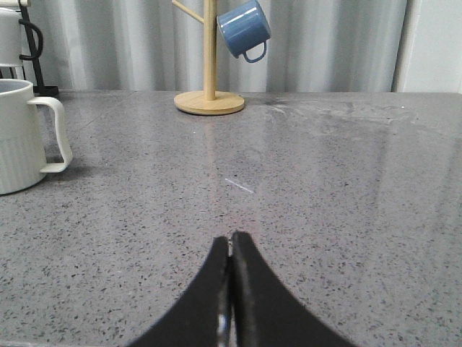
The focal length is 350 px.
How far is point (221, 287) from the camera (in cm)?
8.2
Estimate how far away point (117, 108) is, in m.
0.63
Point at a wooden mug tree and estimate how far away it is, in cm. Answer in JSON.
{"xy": [209, 101], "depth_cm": 62.6}
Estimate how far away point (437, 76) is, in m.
0.73
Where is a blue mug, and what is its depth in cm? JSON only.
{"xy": [244, 28], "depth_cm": 54.3}
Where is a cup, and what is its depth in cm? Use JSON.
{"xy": [11, 58], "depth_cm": 57.5}
